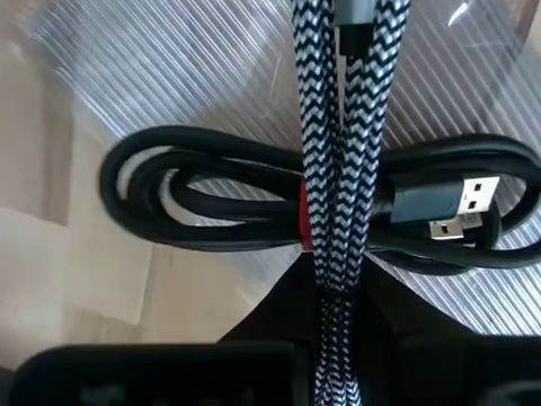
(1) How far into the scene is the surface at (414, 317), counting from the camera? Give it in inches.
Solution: approximately 2.5in
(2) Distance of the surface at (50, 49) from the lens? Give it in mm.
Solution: approximately 128mm
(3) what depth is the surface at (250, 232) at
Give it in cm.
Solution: approximately 11.2cm
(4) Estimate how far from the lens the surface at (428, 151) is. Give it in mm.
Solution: approximately 104mm
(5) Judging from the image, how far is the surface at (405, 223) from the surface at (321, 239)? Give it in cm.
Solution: approximately 3.9cm
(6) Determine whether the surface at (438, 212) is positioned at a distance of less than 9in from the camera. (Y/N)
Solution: Y
